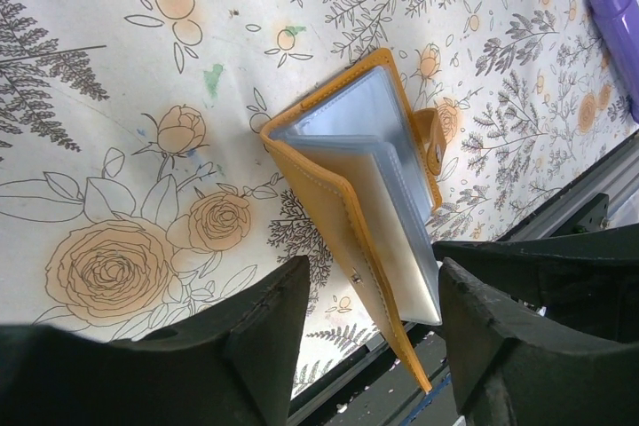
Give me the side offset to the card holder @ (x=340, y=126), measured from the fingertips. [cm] 1.6 centimetres to the left
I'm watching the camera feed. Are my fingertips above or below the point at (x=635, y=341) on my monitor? above
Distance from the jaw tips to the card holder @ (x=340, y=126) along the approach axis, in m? about 0.071 metres
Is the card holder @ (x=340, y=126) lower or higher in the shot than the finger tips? higher
